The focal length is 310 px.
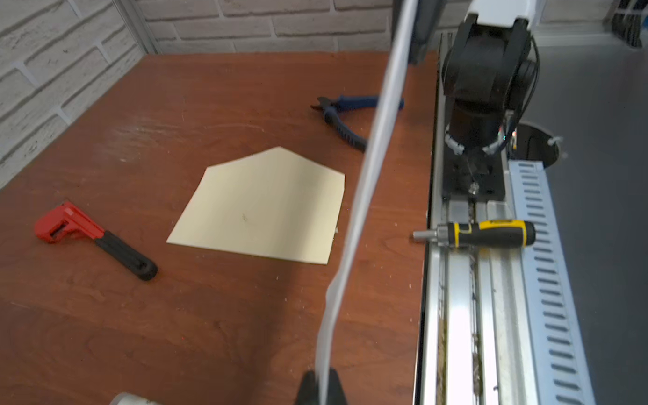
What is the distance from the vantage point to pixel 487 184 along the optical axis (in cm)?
39.1

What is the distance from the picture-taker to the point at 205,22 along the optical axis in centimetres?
75.3

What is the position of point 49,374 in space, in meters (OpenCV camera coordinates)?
(-0.292, 0.171, 0.331)

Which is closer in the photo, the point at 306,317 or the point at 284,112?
the point at 306,317

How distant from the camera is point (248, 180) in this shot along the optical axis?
466 mm

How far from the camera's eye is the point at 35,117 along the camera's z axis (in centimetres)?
61.6

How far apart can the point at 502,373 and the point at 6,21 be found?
0.90 m

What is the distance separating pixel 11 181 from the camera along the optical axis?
553 millimetres

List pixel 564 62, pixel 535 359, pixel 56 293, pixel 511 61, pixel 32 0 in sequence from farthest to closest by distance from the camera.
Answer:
1. pixel 32 0
2. pixel 564 62
3. pixel 56 293
4. pixel 511 61
5. pixel 535 359

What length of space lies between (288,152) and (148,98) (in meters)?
0.38

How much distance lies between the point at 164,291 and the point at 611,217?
515 millimetres

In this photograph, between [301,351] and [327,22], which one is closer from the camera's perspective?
[301,351]

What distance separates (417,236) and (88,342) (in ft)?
1.26

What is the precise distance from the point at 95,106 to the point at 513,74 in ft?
2.53

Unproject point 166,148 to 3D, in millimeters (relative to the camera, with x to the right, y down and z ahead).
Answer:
(-275, -88, 547)

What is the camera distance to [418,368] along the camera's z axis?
29.4cm

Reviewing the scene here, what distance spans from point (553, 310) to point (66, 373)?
0.50 metres

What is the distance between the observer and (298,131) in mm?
522

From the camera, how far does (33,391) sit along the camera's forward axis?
32.3 centimetres

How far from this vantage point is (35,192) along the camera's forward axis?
52.3 centimetres

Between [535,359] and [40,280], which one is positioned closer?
[535,359]

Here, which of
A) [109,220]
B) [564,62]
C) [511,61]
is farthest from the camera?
[564,62]

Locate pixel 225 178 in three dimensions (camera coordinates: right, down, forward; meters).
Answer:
(-0.150, -0.033, 0.476)
